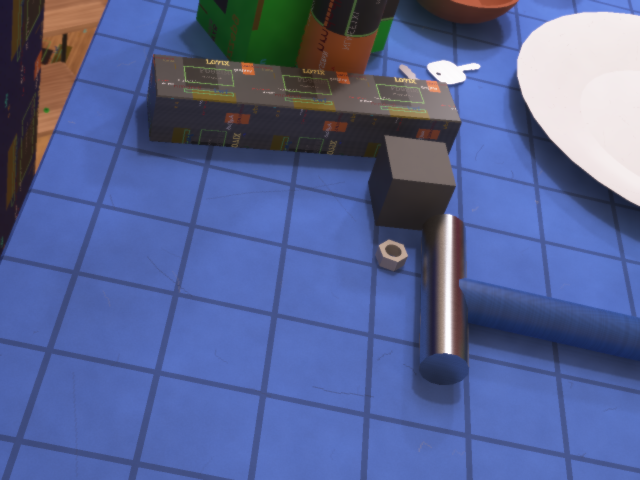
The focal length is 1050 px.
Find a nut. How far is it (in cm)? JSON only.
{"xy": [391, 250], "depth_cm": 63.5}
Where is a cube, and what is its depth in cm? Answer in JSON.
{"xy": [410, 182], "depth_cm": 62.9}
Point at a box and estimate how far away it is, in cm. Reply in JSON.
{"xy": [292, 107], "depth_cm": 65.7}
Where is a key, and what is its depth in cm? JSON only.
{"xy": [449, 72], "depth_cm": 78.7}
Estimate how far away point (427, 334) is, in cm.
57.0
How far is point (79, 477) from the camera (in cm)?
48.4
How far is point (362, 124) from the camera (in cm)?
67.6
